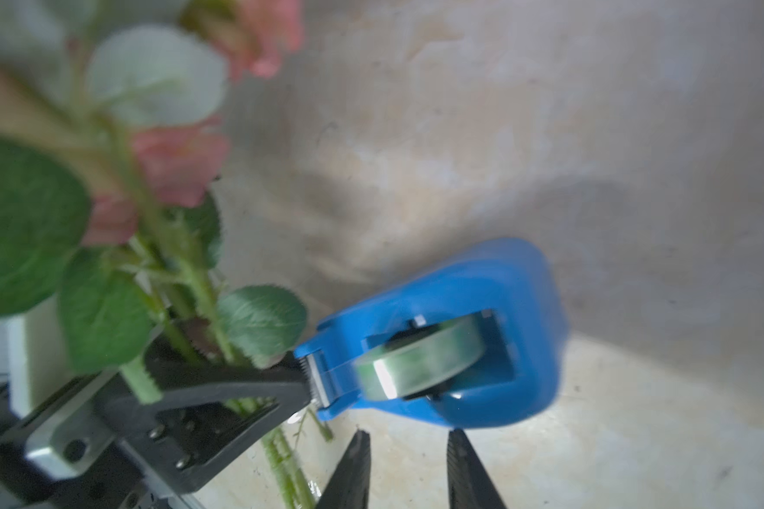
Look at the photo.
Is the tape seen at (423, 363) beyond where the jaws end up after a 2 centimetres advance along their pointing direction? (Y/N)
N.
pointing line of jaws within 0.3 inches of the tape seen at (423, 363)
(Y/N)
N.
